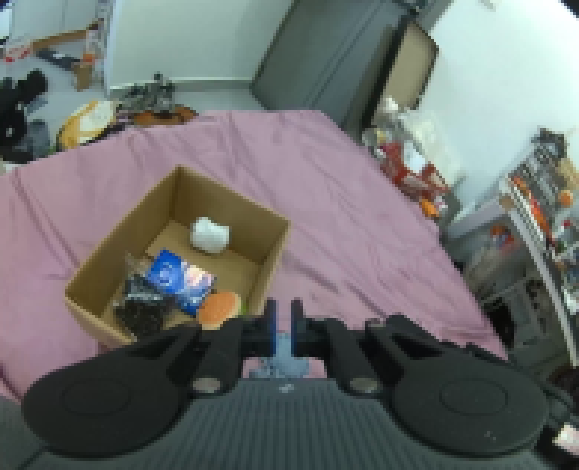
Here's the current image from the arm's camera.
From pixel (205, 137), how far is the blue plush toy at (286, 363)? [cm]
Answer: Just about 38.0 cm.
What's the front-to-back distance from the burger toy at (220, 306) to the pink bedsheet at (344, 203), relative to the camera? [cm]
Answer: Roughly 24.1 cm farther from the camera.
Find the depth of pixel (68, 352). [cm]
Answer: The depth is 19.2 cm.
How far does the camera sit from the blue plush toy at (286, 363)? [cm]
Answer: It's 27.5 cm away.
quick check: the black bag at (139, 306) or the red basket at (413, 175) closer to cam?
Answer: It looks like the black bag is nearer.
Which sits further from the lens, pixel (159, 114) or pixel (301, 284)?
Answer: Pixel (159, 114) is the more distant one.
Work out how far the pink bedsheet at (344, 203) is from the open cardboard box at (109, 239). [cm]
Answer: Just about 40.1 cm.
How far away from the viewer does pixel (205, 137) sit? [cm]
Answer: Somewhere near 43.2 cm.
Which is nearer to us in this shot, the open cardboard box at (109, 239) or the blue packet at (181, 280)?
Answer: Looks like the open cardboard box.
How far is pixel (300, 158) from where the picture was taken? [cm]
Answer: Around 50.4 cm.
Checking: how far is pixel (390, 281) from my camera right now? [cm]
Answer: Somewhere near 42.3 cm.
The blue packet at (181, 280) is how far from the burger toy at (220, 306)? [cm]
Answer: It comes to 5.2 cm.
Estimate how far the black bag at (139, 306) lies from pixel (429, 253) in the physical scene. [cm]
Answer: About 53.6 cm.
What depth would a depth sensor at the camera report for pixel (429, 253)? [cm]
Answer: Approximately 51.8 cm.
